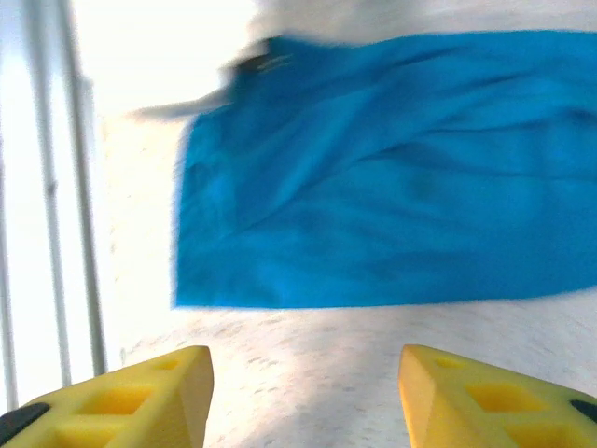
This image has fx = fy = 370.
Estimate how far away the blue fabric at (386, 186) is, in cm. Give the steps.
True span ≈ 21.2 cm
Endpoints: (383, 42), (389, 305)
Apparent span = √((389 - 383)² + (305 - 42)²) = 263 px
Distance = focal length · true span / apparent span = 370 · 21.2 / 263 = 29.8 cm
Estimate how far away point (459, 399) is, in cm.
6.4
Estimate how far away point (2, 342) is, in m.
0.221
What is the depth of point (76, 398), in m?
0.066
